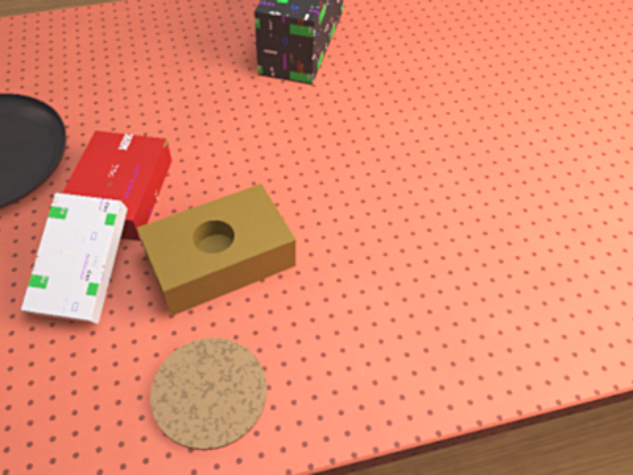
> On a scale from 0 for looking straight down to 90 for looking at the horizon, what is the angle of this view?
37°
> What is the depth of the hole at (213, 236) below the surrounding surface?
0.8 in
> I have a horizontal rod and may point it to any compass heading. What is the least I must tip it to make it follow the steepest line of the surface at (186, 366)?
0°
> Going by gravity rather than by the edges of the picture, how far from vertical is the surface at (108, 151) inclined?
90°
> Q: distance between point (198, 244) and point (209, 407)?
5.5 in
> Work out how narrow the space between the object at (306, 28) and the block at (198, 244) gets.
7.5 in
